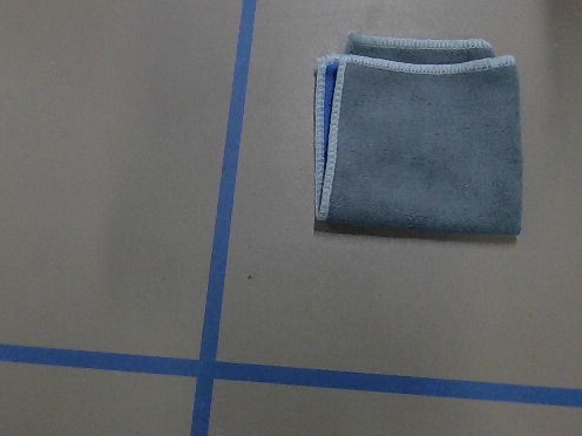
camera to point column 137, row 261 distance pls
I need it in inches. Just the number.
=> 13.2
distance from camera to point column 462, row 95 in inches? Just the number.
=> 14.1
What's the range from the camera to point column 246, row 86 in inches? Just the number.
=> 14.6
Between point column 268, row 286 and point column 462, row 95, what's the distance in inches? Just the number.
=> 7.0
Are the camera and point column 268, row 286 separated by more than 8 inches?
=> Yes.
For this image, determine the depth of point column 181, row 122. I need it in inches. Just the number.
=> 14.3
